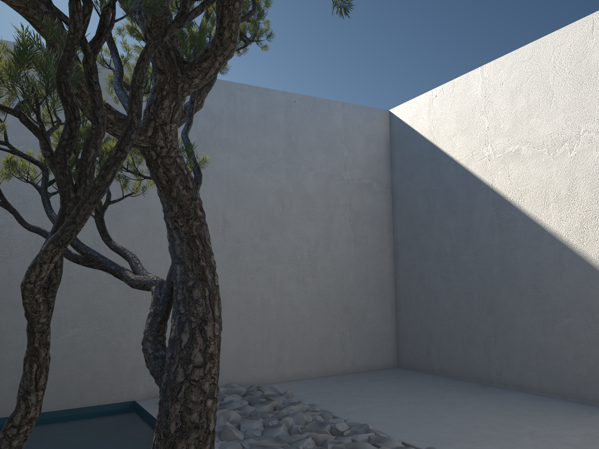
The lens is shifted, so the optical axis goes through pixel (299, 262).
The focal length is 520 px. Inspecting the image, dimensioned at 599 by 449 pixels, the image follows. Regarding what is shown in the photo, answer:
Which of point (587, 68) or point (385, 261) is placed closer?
point (587, 68)

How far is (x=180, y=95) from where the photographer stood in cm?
137

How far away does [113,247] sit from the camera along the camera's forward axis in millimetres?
1829

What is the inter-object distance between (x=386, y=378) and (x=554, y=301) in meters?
1.65

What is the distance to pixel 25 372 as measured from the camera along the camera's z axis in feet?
3.74

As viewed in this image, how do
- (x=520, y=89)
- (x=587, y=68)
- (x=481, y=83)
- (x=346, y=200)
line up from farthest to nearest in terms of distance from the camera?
(x=346, y=200)
(x=481, y=83)
(x=520, y=89)
(x=587, y=68)

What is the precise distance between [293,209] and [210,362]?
145 inches

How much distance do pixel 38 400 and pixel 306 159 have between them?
4160 millimetres

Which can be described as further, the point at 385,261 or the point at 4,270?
the point at 385,261

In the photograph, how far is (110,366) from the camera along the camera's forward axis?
4.07m

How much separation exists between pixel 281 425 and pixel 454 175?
2861 mm

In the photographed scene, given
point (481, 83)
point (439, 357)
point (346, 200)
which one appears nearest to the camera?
point (481, 83)

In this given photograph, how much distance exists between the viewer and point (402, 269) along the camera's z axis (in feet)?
17.7

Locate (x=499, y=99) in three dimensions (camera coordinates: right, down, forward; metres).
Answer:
(1.67, -1.36, 4.34)

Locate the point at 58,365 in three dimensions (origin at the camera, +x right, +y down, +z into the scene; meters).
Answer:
(-1.81, 0.78, 3.89)

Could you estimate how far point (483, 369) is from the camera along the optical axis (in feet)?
14.7

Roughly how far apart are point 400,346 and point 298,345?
1192 millimetres

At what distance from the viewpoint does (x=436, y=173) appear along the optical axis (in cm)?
497

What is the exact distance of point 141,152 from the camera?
144cm

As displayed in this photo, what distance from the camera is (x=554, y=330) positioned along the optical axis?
12.8 ft

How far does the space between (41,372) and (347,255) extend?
4227 mm

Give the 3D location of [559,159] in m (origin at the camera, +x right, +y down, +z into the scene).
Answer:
(1.94, -0.76, 3.86)

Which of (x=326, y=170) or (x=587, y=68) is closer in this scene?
(x=587, y=68)
